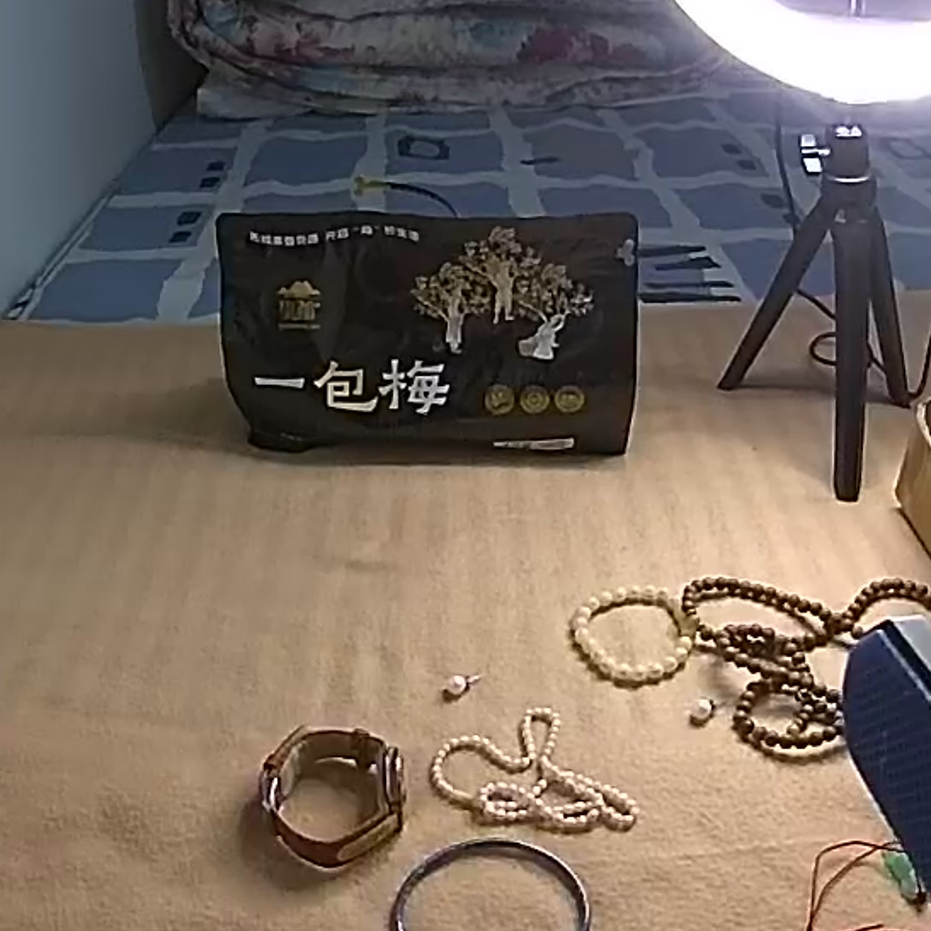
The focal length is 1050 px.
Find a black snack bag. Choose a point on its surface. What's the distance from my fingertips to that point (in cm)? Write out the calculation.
Where the fingertips would meet: at (397, 595), depth ≈ 13.1 cm
Black snack bag: at (363, 325), depth ≈ 59.1 cm
Forward = object depth - fingertip depth = 59.1 - 13.1 = 46.0 cm
Right of the fingertips ≈ -2.0 cm
Down from the fingertips ≈ -3.2 cm
Straight-line distance = √(forward² + right² + down²) = √(46.0² + (-2.0)² + (-3.2)²) = 46.2 cm
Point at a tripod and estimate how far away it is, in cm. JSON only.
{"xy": [845, 210], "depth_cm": 54.9}
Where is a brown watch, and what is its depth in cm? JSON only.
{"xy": [315, 748], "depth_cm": 40.3}
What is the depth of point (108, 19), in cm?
113.0
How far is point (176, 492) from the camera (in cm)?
58.3
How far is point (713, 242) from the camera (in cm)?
91.6
